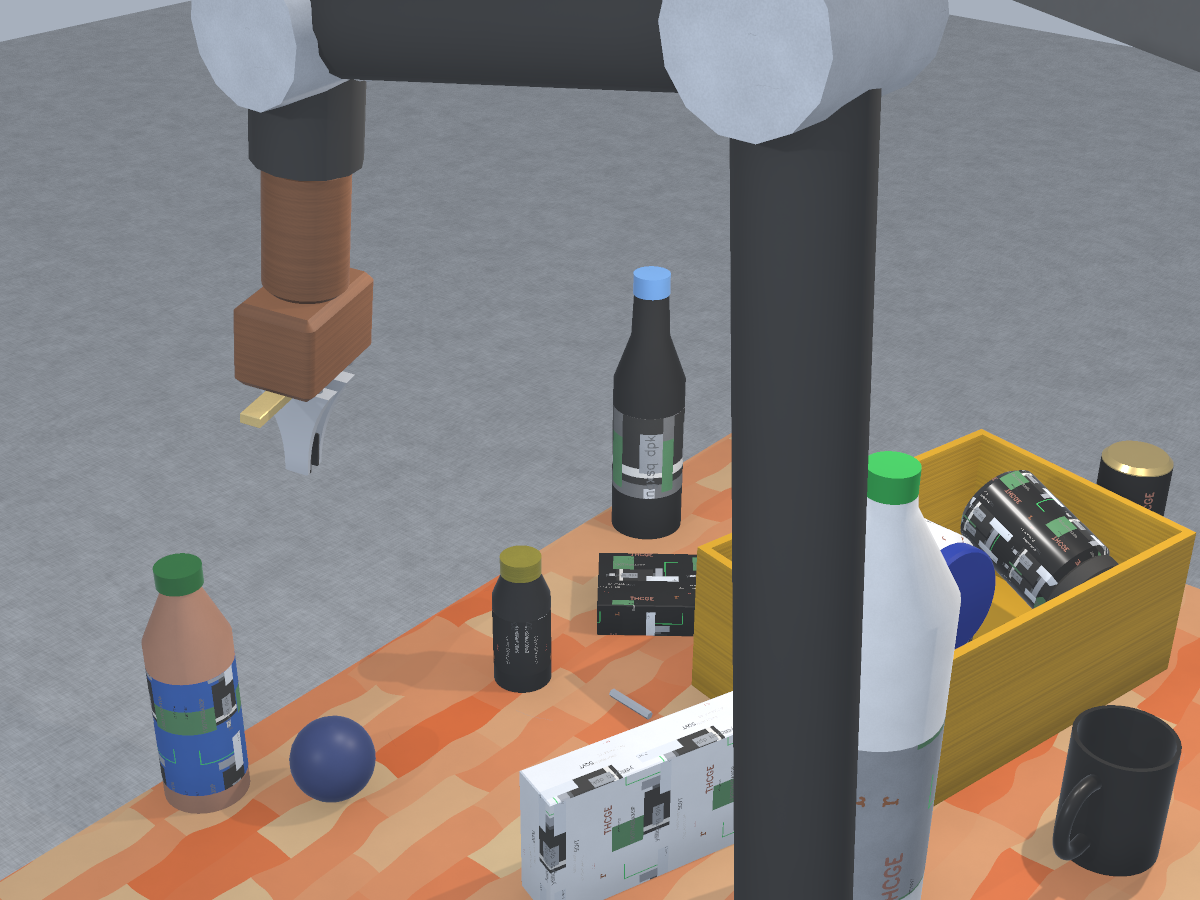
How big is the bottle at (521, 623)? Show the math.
Real span ≈ 11.1 cm
Edges: (521, 545), (521, 692)
Apparent span = 692 − 545 = 147 px
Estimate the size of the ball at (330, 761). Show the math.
Real span ≈ 5.5 cm
Edges: (313, 797), (351, 720)
Apparent span = √((351 − 313)² + (797 − 720)²) = 86 px
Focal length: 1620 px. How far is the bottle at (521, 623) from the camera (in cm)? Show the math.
Distance from the camera = focal length × real span / apparent span = 1620 × 11.1 / 147 = 122.3 cm
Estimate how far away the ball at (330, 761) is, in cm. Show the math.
Distance from the camera = focal length × real span / apparent span = 1620 × 5.5 / 86 = 103.6 cm
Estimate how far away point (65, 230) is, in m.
3.897
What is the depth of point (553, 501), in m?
2.778
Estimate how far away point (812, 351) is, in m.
0.602
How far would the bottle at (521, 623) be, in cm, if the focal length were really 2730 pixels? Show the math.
Distance from the camera = focal length × real span / apparent span = 2730 × 11.1 / 147 = 206.1 cm
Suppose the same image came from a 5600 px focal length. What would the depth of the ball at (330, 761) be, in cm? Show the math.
Distance from the camera = focal length × real span / apparent span = 5600 × 5.5 / 86 = 358.1 cm
